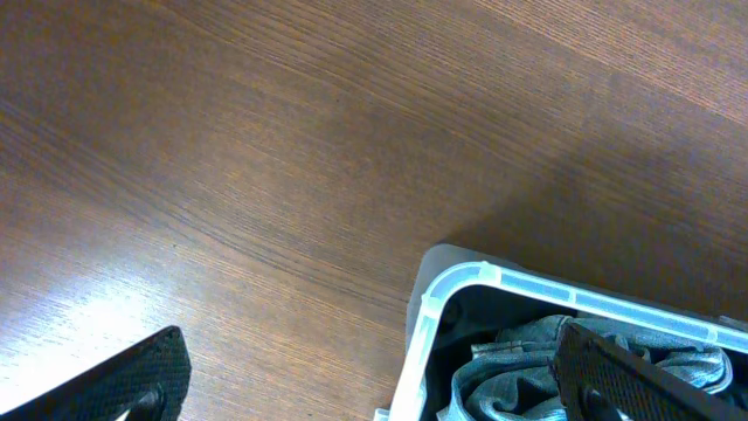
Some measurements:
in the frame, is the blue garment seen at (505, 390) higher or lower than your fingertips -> lower
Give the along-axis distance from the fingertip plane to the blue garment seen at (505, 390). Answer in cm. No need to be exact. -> 7
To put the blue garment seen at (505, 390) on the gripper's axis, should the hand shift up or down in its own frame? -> down
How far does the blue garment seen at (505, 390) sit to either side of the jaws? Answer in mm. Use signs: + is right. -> +69
